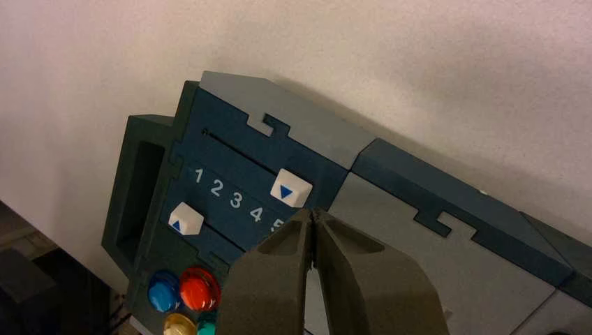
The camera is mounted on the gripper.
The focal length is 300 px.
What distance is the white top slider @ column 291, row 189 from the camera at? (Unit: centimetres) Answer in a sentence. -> The range from the camera to the white top slider @ column 291, row 189 is 14.6 cm.
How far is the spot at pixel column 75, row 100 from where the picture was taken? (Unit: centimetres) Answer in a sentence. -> In camera coordinates, the spot at pixel column 75, row 100 has a depth of 34.6 cm.
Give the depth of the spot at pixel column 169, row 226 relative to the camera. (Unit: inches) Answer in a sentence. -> In camera coordinates, the spot at pixel column 169, row 226 has a depth of 7.9 in.
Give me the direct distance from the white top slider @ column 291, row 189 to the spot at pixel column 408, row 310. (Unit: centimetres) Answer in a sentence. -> The segment joining the white top slider @ column 291, row 189 and the spot at pixel column 408, row 310 has a length of 8.5 cm.
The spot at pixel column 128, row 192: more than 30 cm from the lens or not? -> No
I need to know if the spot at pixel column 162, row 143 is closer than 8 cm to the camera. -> No
